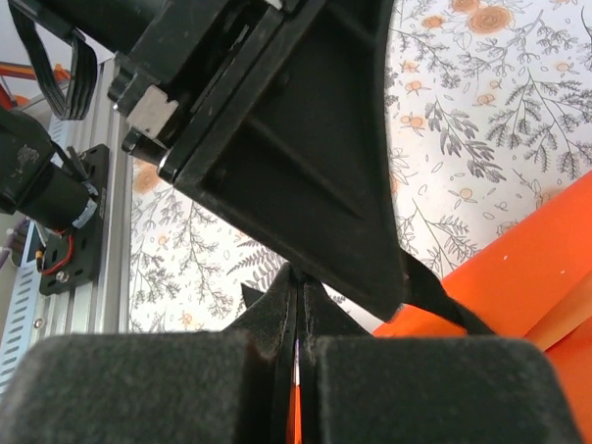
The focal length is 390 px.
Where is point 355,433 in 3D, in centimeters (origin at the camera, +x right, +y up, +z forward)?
(0.5, -1.6, 2.9)

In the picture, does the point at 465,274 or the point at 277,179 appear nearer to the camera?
the point at 277,179

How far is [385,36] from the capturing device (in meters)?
0.10

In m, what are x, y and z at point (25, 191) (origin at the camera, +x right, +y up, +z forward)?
(-0.262, 0.030, 0.376)

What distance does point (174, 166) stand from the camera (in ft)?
0.30

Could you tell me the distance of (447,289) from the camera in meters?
0.23

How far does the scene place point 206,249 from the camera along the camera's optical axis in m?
0.37

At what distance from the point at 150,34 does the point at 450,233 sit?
0.861 ft

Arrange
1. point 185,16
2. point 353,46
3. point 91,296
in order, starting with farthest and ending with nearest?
point 91,296
point 353,46
point 185,16

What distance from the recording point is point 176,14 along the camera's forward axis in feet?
0.27

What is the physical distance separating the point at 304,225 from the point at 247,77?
0.04 meters

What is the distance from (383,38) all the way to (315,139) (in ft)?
0.11

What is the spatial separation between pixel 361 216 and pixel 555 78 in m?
0.31

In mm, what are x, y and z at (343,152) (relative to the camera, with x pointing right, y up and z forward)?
(14, 21, 115)

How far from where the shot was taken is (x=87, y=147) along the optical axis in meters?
0.53

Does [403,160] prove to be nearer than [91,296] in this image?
Yes

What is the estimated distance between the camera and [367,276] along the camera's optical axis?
121 mm

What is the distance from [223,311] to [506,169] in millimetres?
260

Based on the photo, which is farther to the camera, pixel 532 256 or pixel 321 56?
pixel 532 256

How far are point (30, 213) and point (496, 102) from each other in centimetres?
46.9

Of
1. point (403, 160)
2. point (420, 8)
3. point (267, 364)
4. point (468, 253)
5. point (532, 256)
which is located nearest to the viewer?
point (267, 364)

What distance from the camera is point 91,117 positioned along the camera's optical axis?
0.57 meters

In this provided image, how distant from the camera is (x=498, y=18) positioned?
1.249ft
